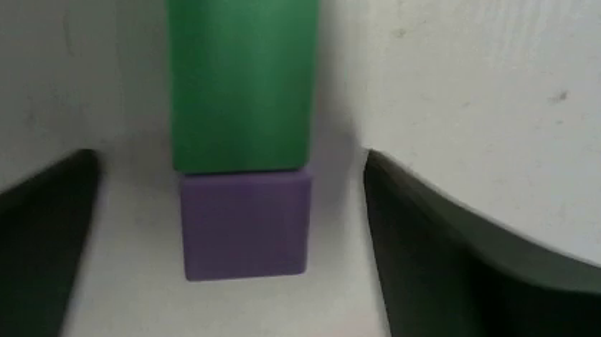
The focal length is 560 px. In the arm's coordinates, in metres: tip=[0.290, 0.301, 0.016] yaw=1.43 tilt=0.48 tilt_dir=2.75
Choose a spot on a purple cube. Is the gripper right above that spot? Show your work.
Purple cube: pixel (244, 220)
Going straight down, the gripper lands at: (229, 162)
Gap right in the image ≈ 0.001 m
Gap up in the image ≈ -0.001 m
Image right, in the arm's axes = (cos(yaw), sin(yaw)) = (cos(1.43), sin(1.43)) = (0.140, 0.990)
Image up, in the arm's axes = (-sin(yaw), cos(yaw)) = (-0.990, 0.140)
Move = gap right × image right + gap up × image up = 0.001 × (0.140, 0.990) + (-0.001) × (-0.990, 0.140) = (0.001, 0.001) m
New position = tip + move = (0.290, 0.301) + (0.001, 0.001) = (0.291, 0.302) m
Length of the move = √(0.001² + 0.001²) = 0.001 m
Lined up (within 0.02 m)? 0.001 < 0.02, so yes
